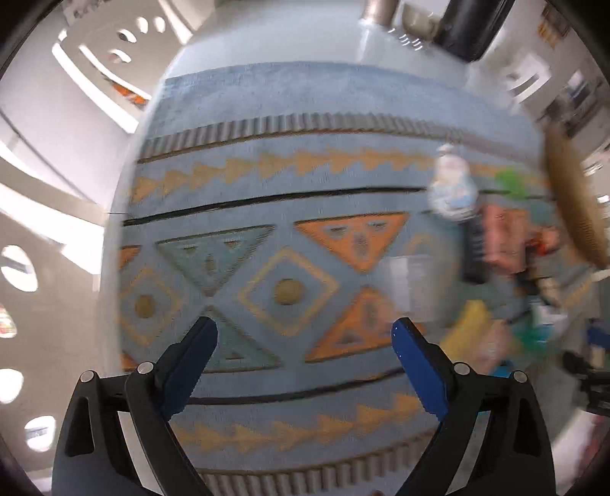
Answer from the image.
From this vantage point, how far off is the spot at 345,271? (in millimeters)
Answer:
146 mm.
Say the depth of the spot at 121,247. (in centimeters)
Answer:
14 cm.
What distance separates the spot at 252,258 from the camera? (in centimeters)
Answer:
14 cm.
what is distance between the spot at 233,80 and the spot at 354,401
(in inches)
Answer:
12 in.
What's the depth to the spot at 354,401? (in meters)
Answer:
0.12 m.
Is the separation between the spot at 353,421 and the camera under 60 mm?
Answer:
No.
